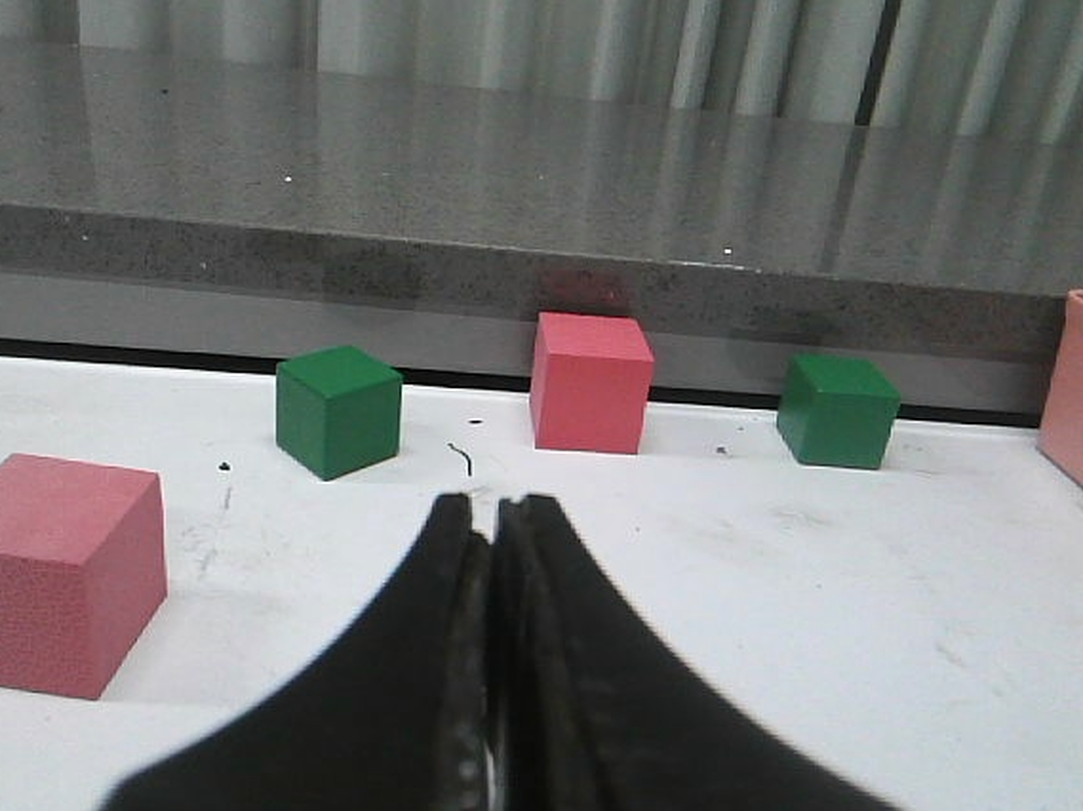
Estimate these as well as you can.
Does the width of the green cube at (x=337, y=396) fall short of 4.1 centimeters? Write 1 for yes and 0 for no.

0

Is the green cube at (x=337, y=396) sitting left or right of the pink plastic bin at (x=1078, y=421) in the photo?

left

